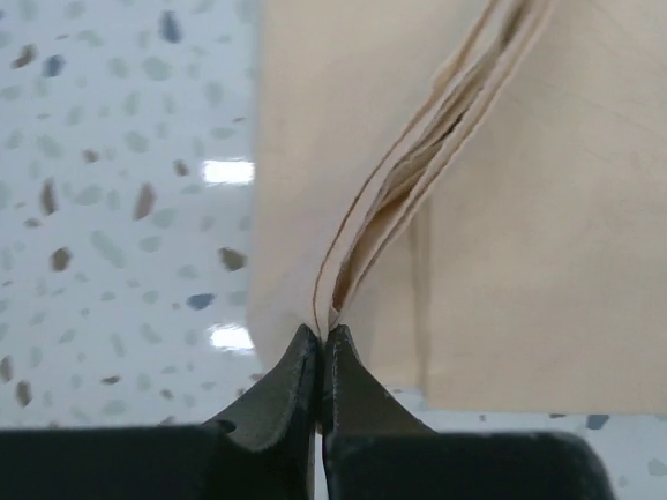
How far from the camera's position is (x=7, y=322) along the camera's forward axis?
1.143 feet

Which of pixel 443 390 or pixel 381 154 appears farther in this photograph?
pixel 443 390

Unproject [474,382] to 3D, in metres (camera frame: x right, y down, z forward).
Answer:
(0.093, 0.088, 0.291)

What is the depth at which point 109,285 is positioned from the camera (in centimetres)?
33.0

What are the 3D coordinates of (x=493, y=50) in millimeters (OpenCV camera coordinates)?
(85, -106, 236)

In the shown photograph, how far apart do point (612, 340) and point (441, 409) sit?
117 mm

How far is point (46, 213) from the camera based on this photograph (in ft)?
1.091

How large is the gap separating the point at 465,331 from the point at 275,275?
13.0 centimetres

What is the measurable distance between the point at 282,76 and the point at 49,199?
0.192 metres

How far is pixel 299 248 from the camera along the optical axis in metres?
0.294

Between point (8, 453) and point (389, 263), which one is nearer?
point (8, 453)

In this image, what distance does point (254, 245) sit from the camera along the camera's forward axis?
305mm

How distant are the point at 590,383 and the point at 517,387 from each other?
0.045m

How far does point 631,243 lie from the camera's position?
0.257 metres

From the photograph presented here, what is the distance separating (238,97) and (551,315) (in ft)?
0.805

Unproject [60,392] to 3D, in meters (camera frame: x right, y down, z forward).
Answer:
(-0.208, 0.108, 0.347)

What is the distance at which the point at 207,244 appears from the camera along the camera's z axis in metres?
0.313

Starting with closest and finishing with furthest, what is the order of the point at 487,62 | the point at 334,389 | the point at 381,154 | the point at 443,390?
the point at 334,389, the point at 487,62, the point at 381,154, the point at 443,390

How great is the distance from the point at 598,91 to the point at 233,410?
0.251m

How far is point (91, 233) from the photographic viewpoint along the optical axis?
1.076 feet

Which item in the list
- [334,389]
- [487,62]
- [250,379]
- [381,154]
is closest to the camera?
[334,389]

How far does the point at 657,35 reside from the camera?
0.222 meters

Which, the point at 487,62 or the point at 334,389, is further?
the point at 487,62
